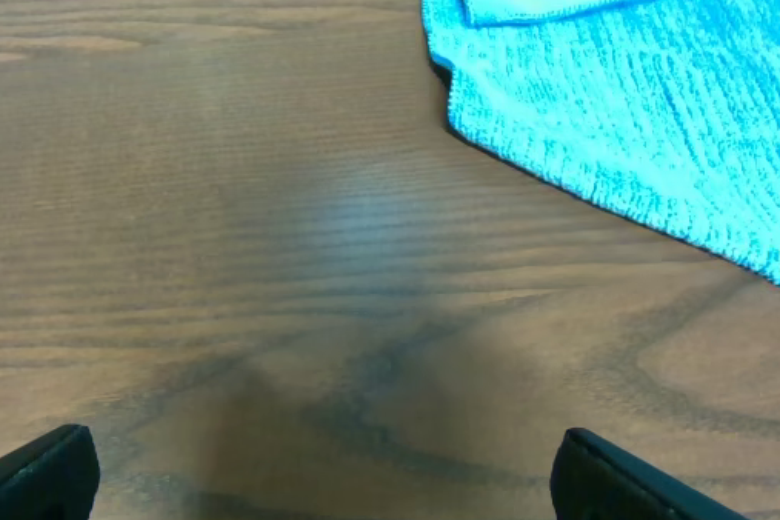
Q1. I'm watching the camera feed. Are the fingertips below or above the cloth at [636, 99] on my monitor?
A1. Below.

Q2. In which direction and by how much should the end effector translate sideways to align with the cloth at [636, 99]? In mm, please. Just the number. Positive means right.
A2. 165

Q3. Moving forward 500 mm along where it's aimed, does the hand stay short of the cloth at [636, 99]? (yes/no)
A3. No.

